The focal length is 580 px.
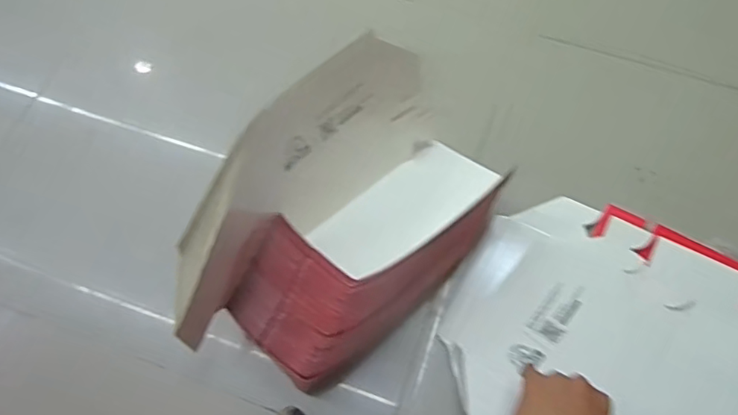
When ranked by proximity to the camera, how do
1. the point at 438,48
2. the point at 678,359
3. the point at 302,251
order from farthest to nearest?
1. the point at 438,48
2. the point at 678,359
3. the point at 302,251

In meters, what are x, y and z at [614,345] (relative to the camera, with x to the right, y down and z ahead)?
(0.268, 0.151, 0.628)

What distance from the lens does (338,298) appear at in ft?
1.807

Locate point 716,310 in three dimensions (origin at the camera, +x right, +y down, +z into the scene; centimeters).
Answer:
(39.2, 11.6, 64.9)

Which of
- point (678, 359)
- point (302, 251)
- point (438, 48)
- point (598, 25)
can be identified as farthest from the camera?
point (438, 48)

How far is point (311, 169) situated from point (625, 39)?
1.968ft

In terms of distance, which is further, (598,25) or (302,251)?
(598,25)

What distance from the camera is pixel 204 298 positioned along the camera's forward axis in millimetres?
551

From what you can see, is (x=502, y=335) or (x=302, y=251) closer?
(x=302, y=251)

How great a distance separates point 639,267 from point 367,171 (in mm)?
337

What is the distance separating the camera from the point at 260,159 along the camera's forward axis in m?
0.537

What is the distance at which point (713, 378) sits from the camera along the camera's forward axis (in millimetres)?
612

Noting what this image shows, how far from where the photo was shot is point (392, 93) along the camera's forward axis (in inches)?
26.01

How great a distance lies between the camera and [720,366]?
0.619m

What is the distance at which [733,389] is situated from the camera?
607mm

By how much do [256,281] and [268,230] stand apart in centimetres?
5.7

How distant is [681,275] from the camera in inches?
26.26

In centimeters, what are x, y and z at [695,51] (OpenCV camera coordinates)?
(50.3, -24.0, 88.9)

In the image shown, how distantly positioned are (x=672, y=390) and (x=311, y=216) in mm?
425

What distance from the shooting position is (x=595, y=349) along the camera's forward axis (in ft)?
2.038

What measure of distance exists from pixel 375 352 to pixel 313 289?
0.144 m

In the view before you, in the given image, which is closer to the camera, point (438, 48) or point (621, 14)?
point (621, 14)

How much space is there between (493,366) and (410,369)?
0.092m
